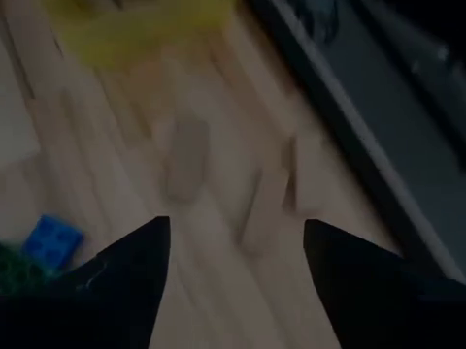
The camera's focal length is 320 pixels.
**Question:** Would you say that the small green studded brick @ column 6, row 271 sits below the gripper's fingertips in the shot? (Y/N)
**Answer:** Y

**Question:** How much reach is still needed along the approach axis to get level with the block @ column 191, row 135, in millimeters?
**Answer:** 187 millimeters

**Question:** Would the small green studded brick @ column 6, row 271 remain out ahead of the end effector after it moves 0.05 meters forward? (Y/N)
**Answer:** Y

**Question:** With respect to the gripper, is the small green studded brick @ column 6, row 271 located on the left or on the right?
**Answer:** Left

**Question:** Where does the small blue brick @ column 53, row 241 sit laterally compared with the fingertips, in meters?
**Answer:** 0.133 meters left

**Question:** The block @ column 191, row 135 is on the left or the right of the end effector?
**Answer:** Left

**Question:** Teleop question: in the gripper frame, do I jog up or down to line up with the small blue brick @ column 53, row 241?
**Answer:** Down

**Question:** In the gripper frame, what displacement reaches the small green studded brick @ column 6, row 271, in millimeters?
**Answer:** 163 millimeters left, 94 millimeters down and 98 millimeters forward

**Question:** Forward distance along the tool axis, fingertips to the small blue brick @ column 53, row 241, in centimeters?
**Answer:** 11.5 centimeters

